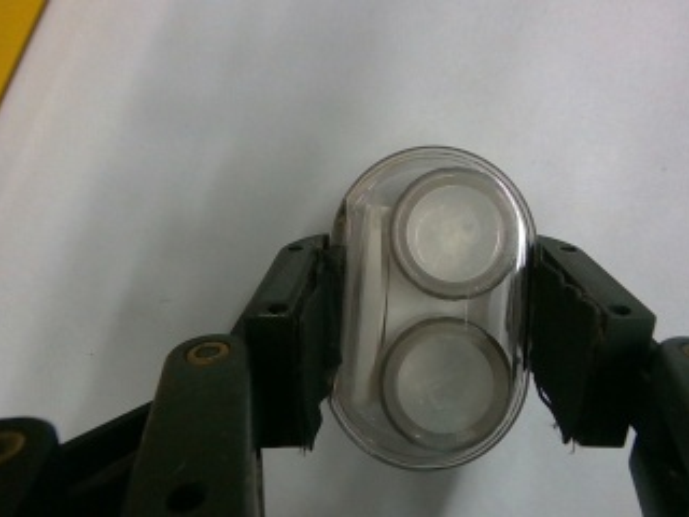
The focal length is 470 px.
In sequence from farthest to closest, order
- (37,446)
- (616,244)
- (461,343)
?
(616,244) → (461,343) → (37,446)

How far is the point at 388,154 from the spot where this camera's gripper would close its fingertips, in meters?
0.039

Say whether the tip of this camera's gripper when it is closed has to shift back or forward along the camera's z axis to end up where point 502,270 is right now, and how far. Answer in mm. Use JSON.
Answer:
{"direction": "back", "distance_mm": 32}

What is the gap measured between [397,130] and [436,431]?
81 mm

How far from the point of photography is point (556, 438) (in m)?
0.118

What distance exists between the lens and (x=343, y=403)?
0.265ft

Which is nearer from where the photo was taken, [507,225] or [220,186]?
[507,225]

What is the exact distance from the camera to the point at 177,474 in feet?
0.162

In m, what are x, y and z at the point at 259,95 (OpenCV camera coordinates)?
(-0.023, -0.045, 0.131)

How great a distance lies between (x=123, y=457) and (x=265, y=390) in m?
0.021

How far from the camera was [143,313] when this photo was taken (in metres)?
0.129

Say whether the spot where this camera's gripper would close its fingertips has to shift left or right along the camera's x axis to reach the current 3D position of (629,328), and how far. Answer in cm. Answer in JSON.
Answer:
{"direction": "right", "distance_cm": 2.2}

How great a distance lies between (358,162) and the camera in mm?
127

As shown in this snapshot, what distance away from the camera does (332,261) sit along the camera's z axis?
0.303 ft

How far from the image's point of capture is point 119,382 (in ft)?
0.422

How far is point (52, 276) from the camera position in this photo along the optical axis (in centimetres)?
13.2

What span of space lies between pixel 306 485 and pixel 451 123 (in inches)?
4.08

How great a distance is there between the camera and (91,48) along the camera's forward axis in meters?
0.136

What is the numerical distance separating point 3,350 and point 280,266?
93mm

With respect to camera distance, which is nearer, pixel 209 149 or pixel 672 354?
pixel 672 354

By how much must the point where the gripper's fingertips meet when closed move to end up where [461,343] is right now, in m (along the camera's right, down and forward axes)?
(0.001, 0.007, -0.034)

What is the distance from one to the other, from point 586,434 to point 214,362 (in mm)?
59

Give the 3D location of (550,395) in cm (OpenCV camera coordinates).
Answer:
(3.7, 2.5, 8.1)

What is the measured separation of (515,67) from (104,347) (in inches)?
5.31

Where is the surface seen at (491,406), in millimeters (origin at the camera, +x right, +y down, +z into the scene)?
(26, 26, 80)

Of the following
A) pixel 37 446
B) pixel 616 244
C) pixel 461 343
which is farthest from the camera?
pixel 616 244
